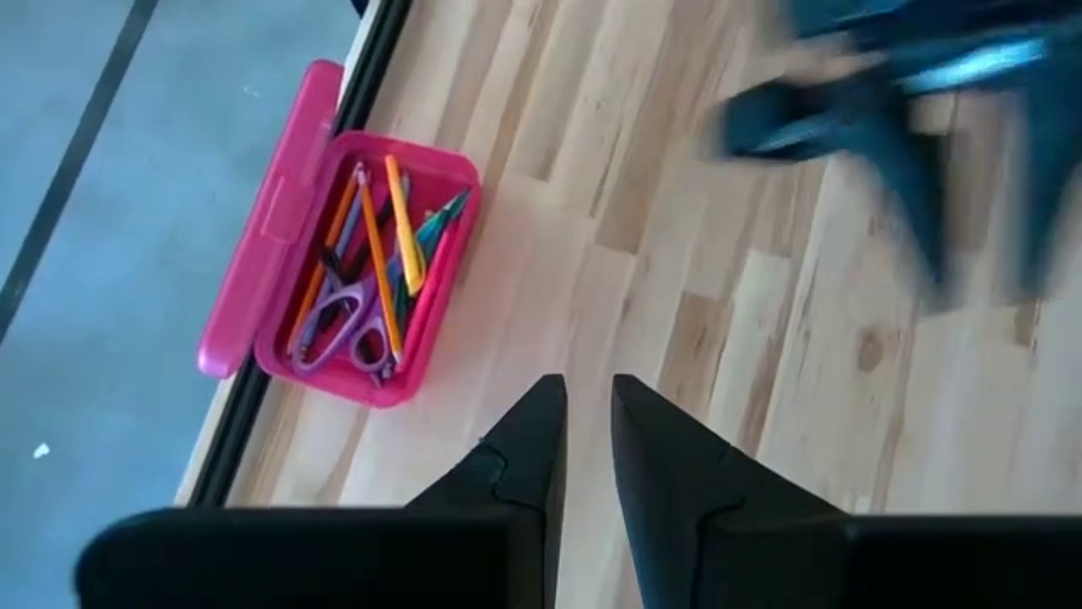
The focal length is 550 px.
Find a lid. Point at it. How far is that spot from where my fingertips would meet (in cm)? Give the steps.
Where the fingertips would meet: at (595, 405), depth ≈ 11.0 cm
Lid: at (283, 200), depth ≈ 33.0 cm
Forward = object depth - fingertip depth = 33.0 - 11.0 = 22.0 cm
Right of the fingertips ≈ -16.8 cm
Down from the fingertips ≈ -8.5 cm
Straight-line distance = √(forward² + right² + down²) = √(22.0² + (-16.8)² + (-8.5)²) = 29.0 cm
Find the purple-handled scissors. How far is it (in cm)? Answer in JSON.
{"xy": [362, 332], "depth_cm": 45.8}
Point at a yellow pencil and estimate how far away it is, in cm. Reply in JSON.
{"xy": [408, 239], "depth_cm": 45.7}
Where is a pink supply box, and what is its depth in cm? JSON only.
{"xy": [276, 259], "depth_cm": 33.9}
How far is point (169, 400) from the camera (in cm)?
135.8
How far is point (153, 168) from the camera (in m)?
1.495
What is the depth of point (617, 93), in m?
0.494
